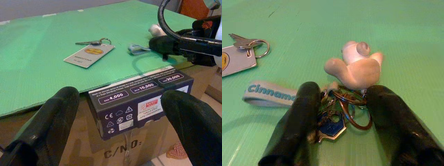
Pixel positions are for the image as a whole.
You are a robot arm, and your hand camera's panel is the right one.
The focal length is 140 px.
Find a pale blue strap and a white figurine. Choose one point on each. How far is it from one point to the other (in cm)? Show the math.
Pale blue strap: pixel (267, 94), depth ≈ 9.7 cm
White figurine: pixel (357, 67), depth ≈ 9.2 cm
Gap in the image plane ≈ 6.4 cm
Depth gap = 9.7 − 9.2 = 0.5 cm
Straight-line distance = √(gap in the image plane² + depth gap²) = √(6.4² + 0.5²) = 6.4 cm
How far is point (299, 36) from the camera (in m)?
0.16
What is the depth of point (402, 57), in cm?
13.0
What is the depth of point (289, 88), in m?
0.10
